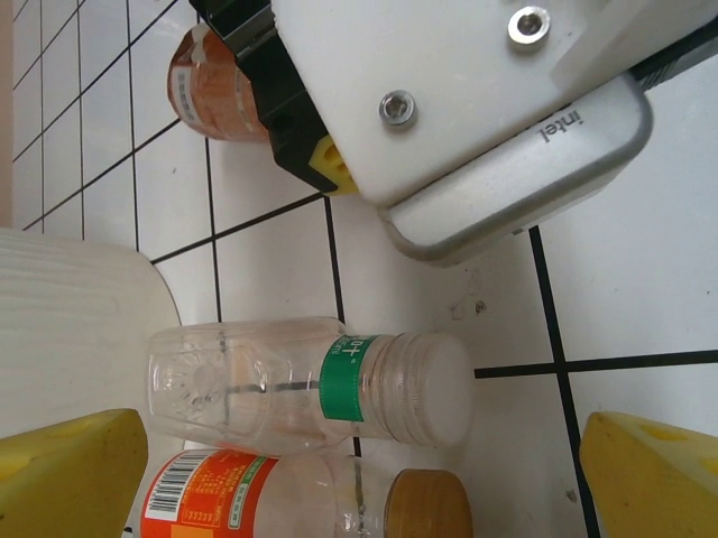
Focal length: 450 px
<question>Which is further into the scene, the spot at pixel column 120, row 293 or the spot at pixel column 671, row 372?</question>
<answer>The spot at pixel column 120, row 293.</answer>
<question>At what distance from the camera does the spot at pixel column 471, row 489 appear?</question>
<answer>0.180 metres.</answer>
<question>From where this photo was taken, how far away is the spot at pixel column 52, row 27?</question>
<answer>0.502 metres.</answer>
